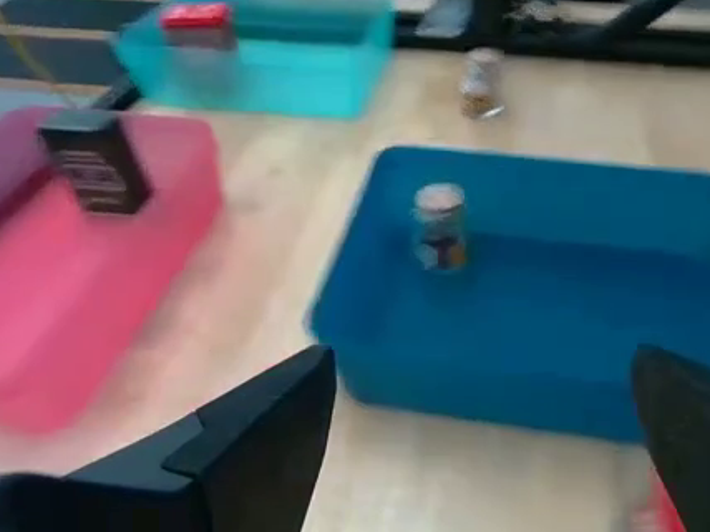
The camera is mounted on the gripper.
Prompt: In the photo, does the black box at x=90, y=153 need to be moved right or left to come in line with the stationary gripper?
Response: right

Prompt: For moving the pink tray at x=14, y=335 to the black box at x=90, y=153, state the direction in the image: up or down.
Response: up

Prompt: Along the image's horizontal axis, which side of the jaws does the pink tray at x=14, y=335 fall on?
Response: left

